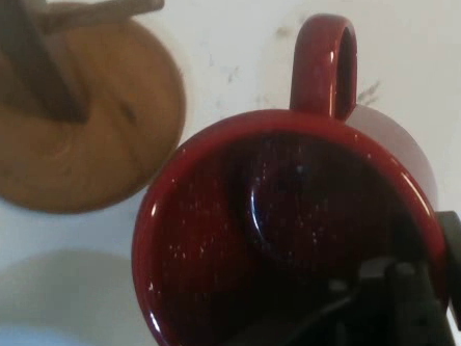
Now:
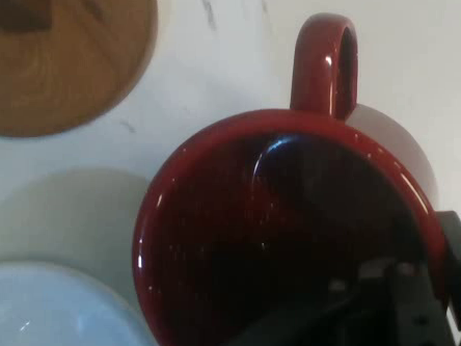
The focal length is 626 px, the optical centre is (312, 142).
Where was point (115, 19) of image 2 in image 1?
[145, 124]
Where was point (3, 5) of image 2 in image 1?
[66, 98]
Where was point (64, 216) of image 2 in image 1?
[60, 292]
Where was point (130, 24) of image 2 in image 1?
[157, 130]
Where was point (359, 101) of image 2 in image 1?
hidden
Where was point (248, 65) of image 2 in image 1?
hidden
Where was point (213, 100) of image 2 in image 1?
hidden
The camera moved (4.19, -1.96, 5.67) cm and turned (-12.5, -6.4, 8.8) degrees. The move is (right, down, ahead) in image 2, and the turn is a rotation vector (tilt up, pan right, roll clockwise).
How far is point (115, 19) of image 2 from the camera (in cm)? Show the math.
Match in image 1: (145, 124)
Lens distortion: small
Corrected for the turn = (145, 124) rotated by (12.5, 6.4, -8.8) degrees = (203, 8)
Shift in x = 203 - 115 = 88 px
Pixels from centre = 203 - 312 = -109 px
Depth = (focal length × move right - pixels from centre × move ahead) / shift = (626 × 4.19 - (-109) × 5.67) / 88 = (2622.94 - (-618.03)) / 88 = 3240.97 / 88 = 36.8 cm
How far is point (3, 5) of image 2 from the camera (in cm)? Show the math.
Match in image 1: (66, 98)
Lens distortion: small
Corrected for the turn = (66, 98) rotated by (12.5, 6.4, -8.8) degrees = (123, -5)
Shift in x = 123 - 3 = 120 px
Pixels from centre = 123 - 312 = -189 px
Depth = (focal length × move right - pixels from centre × move ahead) / shift = (626 × 4.19 - (-189) × 5.67) / 120 = (2622.94 - (-1071.63)) / 120 = 3694.57 / 120 = 30.8 cm
